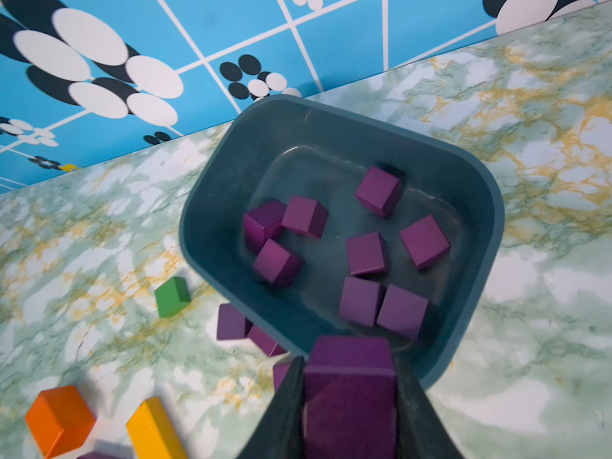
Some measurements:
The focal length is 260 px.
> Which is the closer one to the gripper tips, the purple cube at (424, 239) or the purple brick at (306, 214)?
The purple cube.
